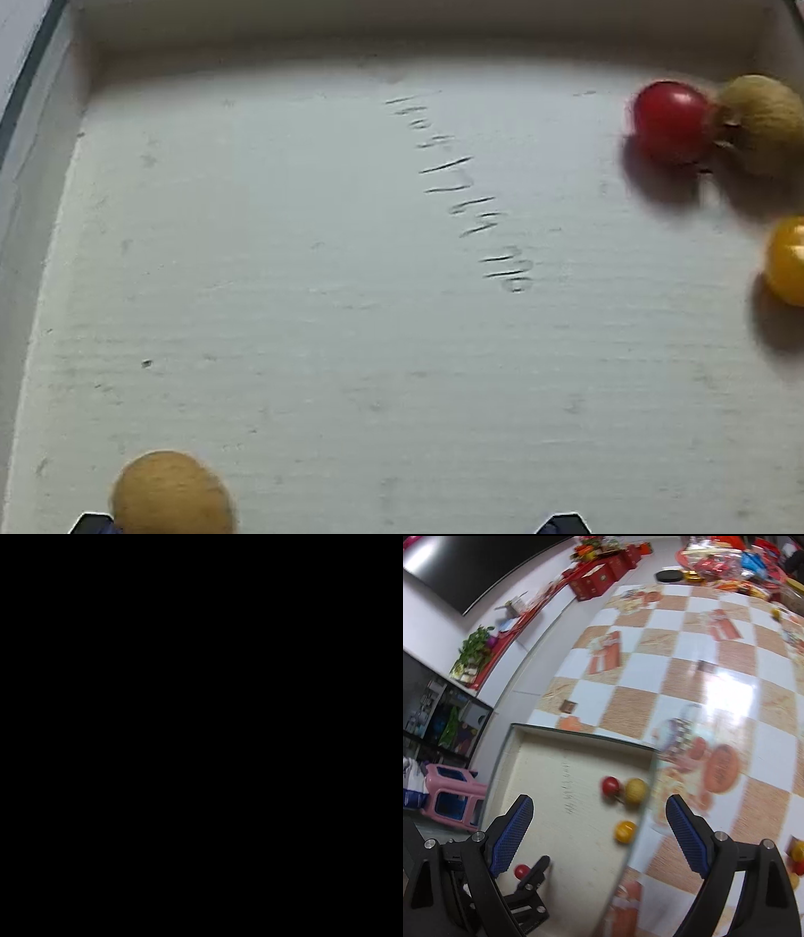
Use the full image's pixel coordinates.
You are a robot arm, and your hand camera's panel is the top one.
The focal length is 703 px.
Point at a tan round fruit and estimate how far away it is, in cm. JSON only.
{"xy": [173, 514], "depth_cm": 12.8}
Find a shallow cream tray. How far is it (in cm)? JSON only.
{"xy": [50, 99], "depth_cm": 17.5}
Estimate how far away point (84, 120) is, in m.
0.193
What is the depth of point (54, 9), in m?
0.171
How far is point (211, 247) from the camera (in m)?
0.172
